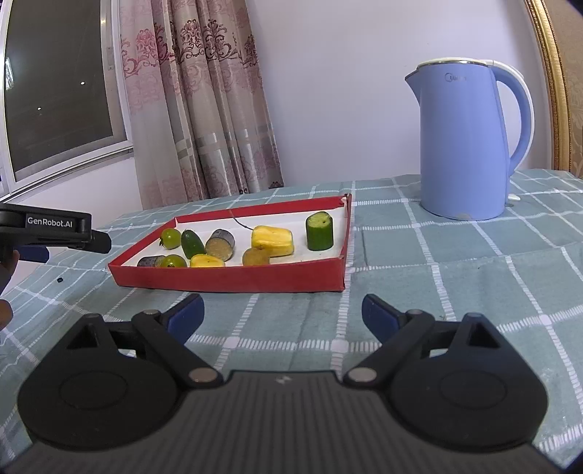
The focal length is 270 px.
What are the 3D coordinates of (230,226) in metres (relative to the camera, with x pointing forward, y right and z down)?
(0.455, -0.088, -0.007)

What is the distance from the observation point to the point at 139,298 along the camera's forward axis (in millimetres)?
297

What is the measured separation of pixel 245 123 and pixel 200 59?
366 mm

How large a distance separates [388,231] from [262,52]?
4.125 ft

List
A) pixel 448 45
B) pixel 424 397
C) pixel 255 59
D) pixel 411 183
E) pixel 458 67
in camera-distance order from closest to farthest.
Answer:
1. pixel 424 397
2. pixel 458 67
3. pixel 411 183
4. pixel 448 45
5. pixel 255 59

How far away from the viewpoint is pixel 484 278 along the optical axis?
8.04 inches

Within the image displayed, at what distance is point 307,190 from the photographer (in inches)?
23.48

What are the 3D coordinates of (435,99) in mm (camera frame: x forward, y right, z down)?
(300, 213, -182)

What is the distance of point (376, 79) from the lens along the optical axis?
3.251 feet

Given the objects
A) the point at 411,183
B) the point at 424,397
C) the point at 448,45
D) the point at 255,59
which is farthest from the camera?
the point at 255,59

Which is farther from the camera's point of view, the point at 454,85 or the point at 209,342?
the point at 454,85

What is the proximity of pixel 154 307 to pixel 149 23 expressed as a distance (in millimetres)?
1072

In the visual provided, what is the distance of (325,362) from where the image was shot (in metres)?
0.17

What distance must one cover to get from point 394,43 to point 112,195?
134.1cm

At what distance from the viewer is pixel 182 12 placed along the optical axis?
2.513ft

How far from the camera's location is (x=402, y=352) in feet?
0.21

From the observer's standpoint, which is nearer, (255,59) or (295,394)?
(295,394)

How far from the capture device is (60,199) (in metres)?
0.78

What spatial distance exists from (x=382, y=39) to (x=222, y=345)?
1.23m

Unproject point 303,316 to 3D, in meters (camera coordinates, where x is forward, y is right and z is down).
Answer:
(0.223, 0.018, 0.073)

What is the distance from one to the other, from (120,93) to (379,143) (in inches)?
45.42

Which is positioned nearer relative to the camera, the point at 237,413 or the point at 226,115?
the point at 237,413

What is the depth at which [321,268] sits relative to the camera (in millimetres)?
234
